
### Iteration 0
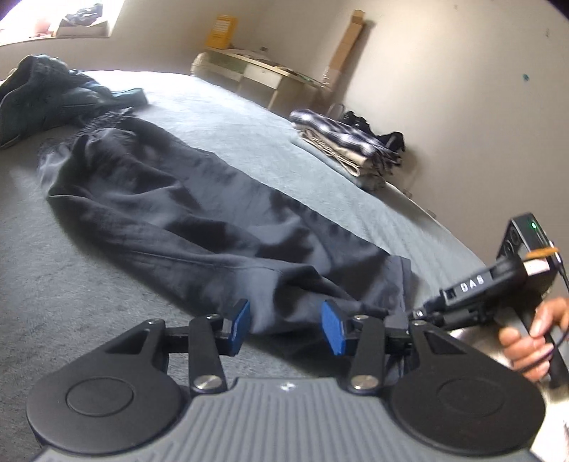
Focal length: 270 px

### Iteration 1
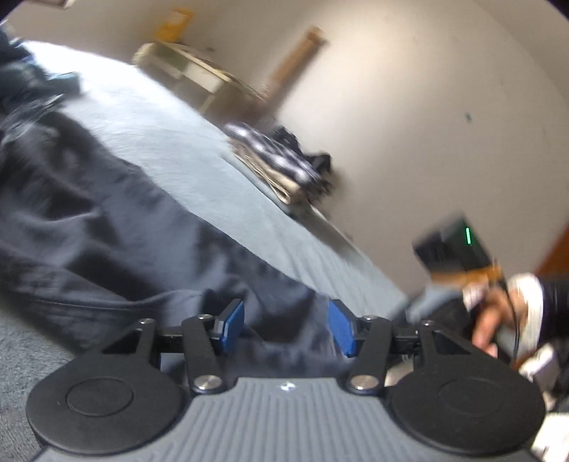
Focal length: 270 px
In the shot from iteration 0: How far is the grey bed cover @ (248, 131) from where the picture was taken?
Around 0.58 m.

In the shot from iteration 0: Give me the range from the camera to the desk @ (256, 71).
Around 1.45 m.

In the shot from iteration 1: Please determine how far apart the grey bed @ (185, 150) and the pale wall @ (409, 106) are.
Around 1.56 m.

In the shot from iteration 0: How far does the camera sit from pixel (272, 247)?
Around 0.25 m.

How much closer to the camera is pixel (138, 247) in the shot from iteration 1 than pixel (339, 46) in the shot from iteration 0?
1.28 m.

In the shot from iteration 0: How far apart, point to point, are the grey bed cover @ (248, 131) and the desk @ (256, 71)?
Around 1.21 m.

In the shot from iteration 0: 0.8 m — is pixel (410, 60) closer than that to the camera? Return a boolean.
False

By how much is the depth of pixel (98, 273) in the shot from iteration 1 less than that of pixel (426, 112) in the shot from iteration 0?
1.22 m.

